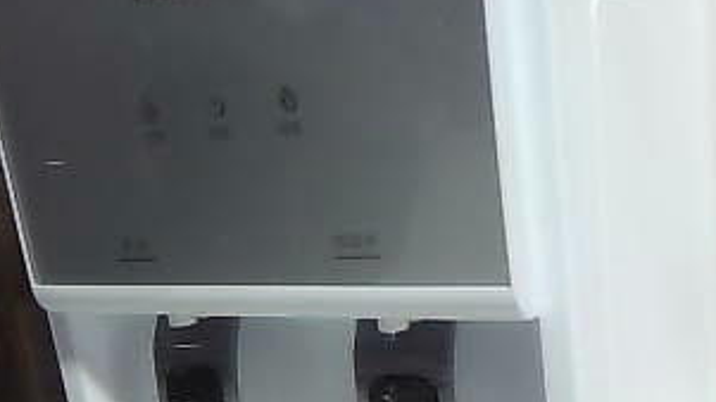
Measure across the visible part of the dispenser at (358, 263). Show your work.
True size: about 34.1 cm
Endpoints: (31, 279), (715, 246)
Size in the image = sqrt((715 - 31)^2 + (279 - 246)^2) = 685 px
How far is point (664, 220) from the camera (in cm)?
49.3
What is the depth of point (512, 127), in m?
0.353
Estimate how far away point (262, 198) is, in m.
0.397
